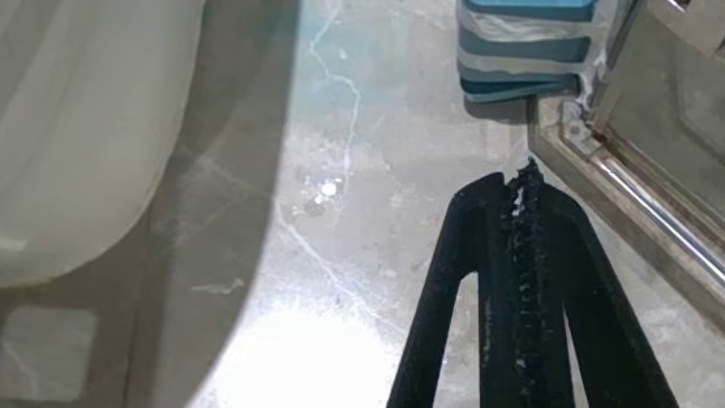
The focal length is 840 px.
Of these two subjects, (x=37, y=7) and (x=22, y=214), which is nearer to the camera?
(x=37, y=7)

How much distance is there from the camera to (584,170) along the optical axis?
68.9 centimetres

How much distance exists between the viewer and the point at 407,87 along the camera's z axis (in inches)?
30.24

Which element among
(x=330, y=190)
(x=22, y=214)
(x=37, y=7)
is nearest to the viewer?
(x=37, y=7)

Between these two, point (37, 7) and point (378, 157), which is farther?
point (378, 157)

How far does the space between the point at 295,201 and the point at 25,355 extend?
0.816ft

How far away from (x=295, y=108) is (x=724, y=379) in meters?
0.429

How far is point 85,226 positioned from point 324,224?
7.42 inches

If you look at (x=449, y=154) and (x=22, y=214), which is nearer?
(x=22, y=214)

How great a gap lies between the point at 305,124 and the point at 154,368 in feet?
0.801

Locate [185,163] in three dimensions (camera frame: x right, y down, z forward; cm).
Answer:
(-15.1, -3.5, 75.2)

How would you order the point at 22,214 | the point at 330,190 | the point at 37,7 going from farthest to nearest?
the point at 330,190 > the point at 22,214 > the point at 37,7

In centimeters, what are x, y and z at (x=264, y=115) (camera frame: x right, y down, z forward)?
(-8.5, -7.9, 76.6)

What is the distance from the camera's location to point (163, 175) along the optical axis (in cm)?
74.7

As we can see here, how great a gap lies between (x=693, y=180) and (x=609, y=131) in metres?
0.084

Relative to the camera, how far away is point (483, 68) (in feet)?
2.223

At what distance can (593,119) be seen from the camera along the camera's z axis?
0.675m

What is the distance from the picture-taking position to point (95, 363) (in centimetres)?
68.9

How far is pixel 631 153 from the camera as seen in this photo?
2.196 feet

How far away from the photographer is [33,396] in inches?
26.85

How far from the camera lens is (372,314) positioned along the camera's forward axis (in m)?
0.689

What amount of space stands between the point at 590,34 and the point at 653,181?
0.433 feet

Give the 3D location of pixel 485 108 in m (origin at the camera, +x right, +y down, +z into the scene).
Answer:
(0.111, -0.085, 0.751)
